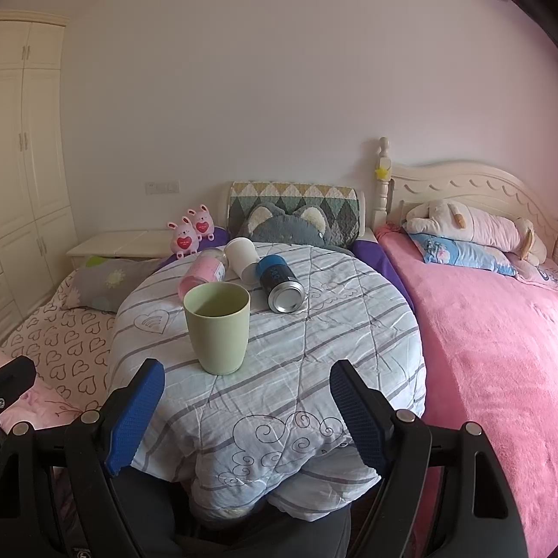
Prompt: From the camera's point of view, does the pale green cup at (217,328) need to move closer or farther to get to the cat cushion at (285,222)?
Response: farther

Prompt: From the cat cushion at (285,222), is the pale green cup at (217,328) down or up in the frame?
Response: down

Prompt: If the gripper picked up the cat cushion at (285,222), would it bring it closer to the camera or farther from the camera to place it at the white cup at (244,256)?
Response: closer

